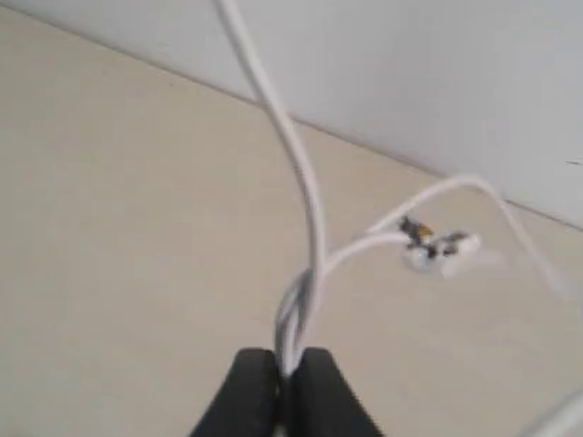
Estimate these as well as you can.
camera to the point at (439, 249) distance pls
Measure in cm. No need to be exact. Answer: 42 cm.
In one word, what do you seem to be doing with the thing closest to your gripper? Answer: Holding
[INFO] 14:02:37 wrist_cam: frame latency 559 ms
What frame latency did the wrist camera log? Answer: The wrist camera logged a frame latency of 559 ms.
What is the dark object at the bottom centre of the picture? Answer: It looks like the tips of my own gripper.
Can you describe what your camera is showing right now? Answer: A blurry white cord loops and twists in front of a plain beige surface, with dark gripper parts at the bottom edge and a small cluttered-looking item further back.
